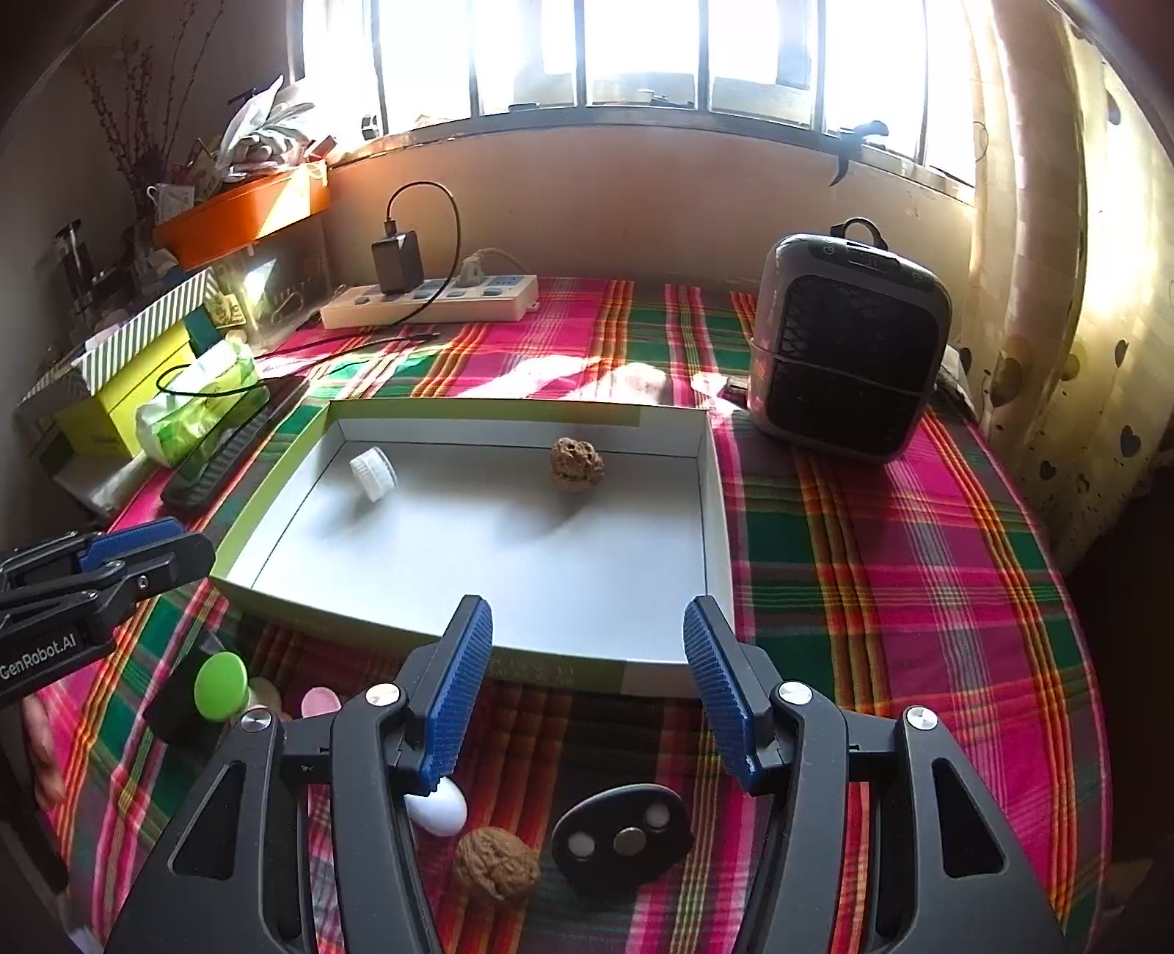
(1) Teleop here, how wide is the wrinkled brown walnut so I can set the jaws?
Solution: 1.1 inches.
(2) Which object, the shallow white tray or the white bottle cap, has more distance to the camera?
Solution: The white bottle cap.
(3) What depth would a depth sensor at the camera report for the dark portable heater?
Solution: 8.2 inches.
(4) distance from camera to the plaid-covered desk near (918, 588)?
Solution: 7.5 inches.
